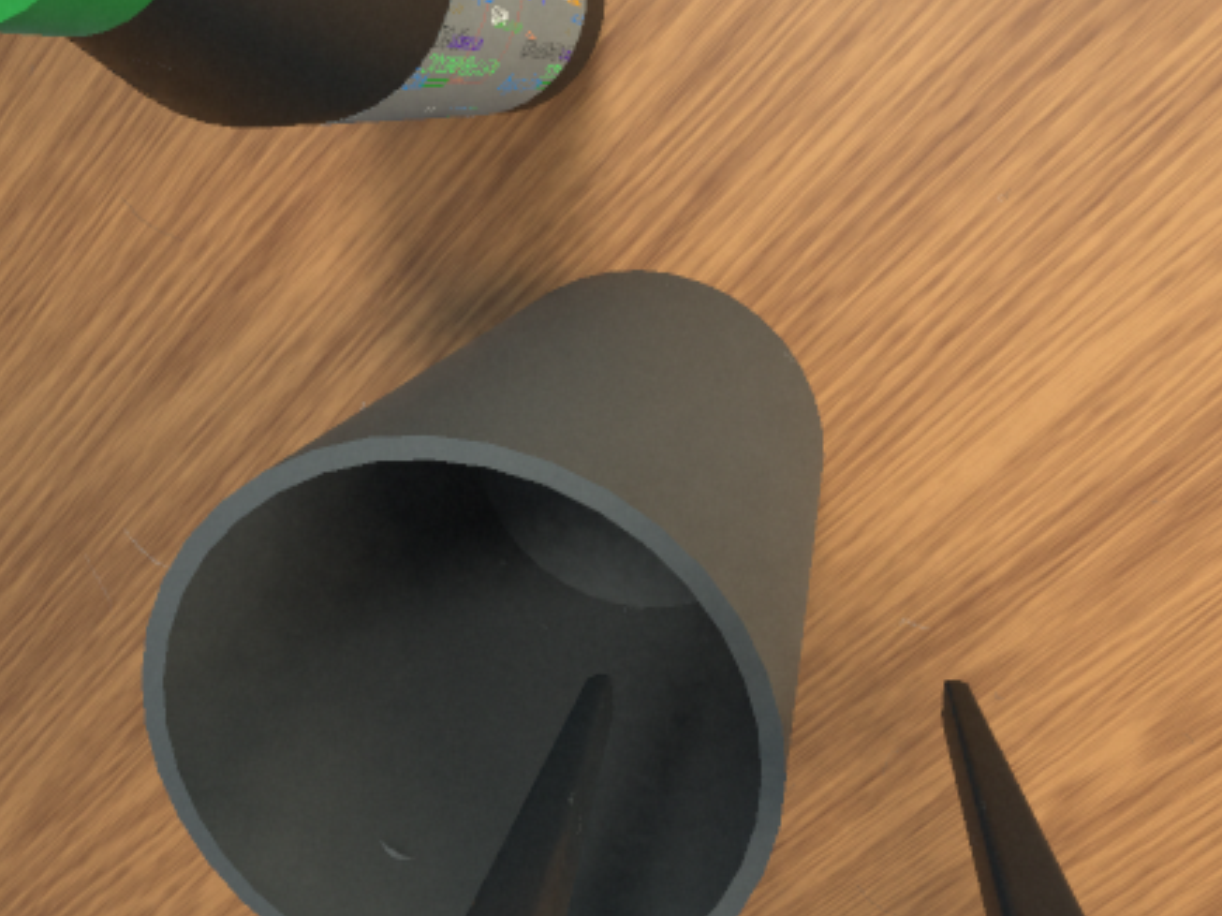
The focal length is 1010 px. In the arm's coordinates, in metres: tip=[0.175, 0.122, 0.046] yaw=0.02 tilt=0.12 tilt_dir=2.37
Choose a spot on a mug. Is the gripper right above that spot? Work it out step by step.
Mug: at (478, 622)
Spot straight below the gripper: (816, 430)
Gap right in the image ≈ -0.069 m
Gap up in the image ≈ -0.033 m
Image right, in the arm's axes = (cos(yaw), sin(yaw)) = (cos(0.02), sin(0.02)) = (1.000, 0.020)
Image up, in the arm's axes = (-sin(yaw), cos(yaw)) = (-0.020, 1.000)
Move = gap right · image right + gap up · image up = -0.069 · (1.000, 0.020) + (-0.033) · (-0.020, 1.000) = (-0.068, -0.034) m
Goal = tip + move = (0.175, 0.122) + (-0.068, -0.034) = (0.107, 0.088) m
Length of the move = √((-0.068)² + (-0.034)²) = 0.076 m
Lined up (within 0.02 m)? 0.076 ≥ 0.02, so no
